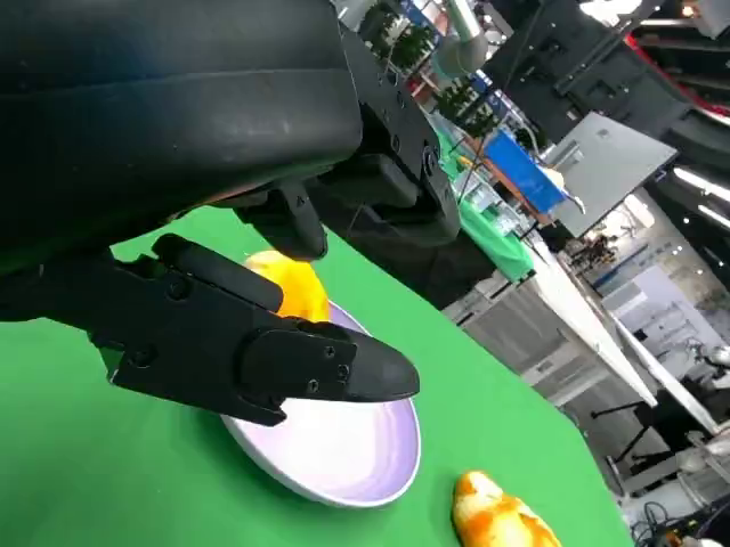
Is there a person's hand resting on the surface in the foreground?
No, there is not.
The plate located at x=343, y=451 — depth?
34.2 cm
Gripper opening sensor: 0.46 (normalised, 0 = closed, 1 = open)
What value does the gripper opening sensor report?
0.46 (normalised)
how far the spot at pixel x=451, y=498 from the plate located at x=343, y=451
12.9 cm
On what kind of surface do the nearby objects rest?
They rest on a smooth, bright green tabletop.
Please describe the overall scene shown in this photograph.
A black robotic gripper extends over a green tabletop, where a pale purple dish sits with a yellow-orange object at its far side. Another object, coloured orange and cream, lies near the bottom edge of the view. The tilted background shows a cluttered indoor workspace with tables, equipment and overhead lights.
